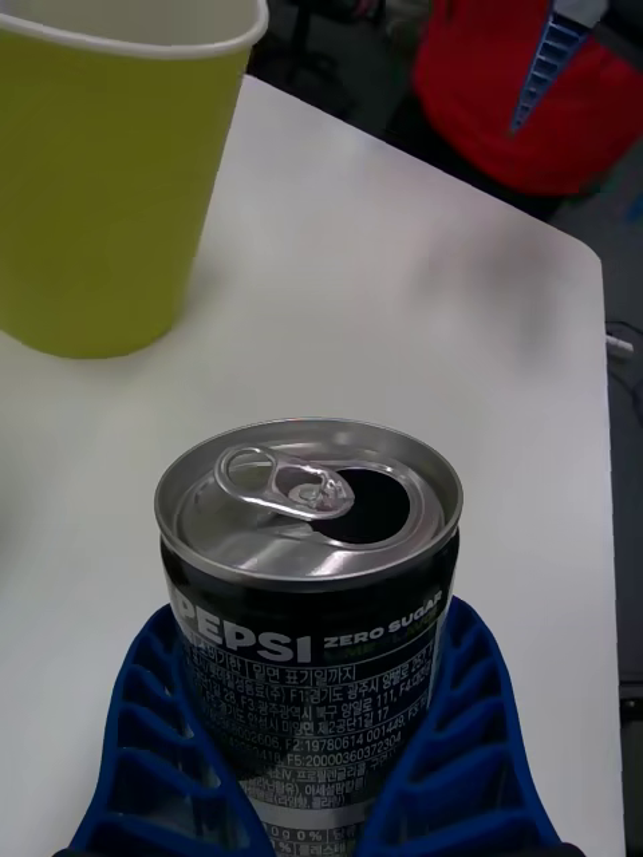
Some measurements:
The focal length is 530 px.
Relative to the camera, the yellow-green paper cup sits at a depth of 24.3 cm.
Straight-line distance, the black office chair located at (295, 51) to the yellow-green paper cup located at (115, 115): 281.1 cm.
